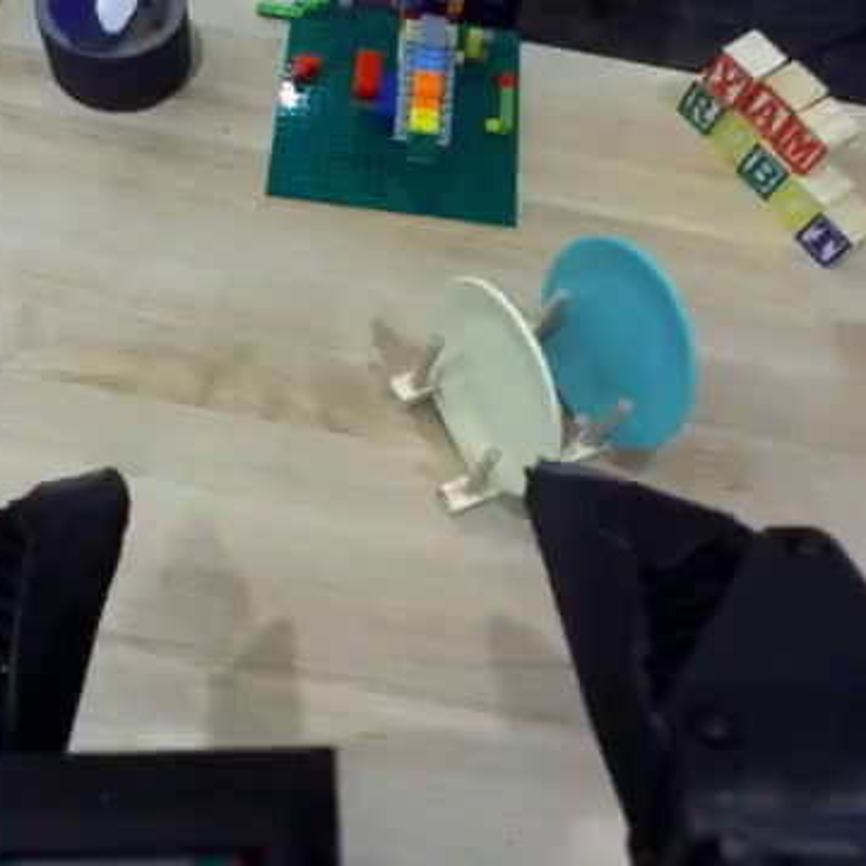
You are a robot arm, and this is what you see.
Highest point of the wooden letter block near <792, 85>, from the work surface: 6.0cm.
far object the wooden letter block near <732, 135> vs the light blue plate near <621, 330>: The wooden letter block.
